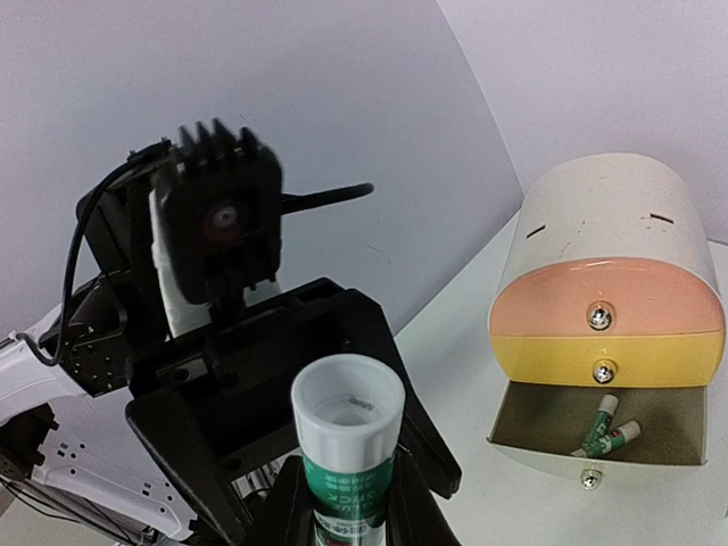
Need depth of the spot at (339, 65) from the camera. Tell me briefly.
It's roughly 53.4cm from the lens.

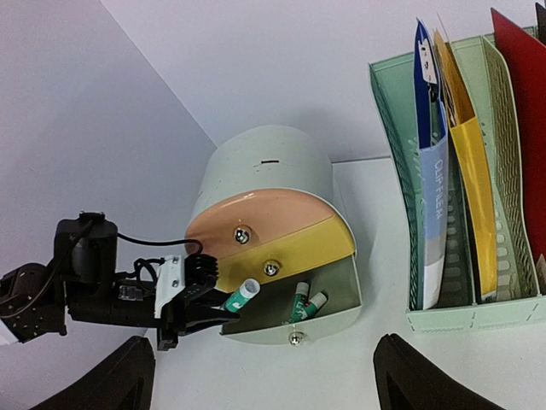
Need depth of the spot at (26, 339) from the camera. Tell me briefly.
It's roughly 22.7cm from the lens.

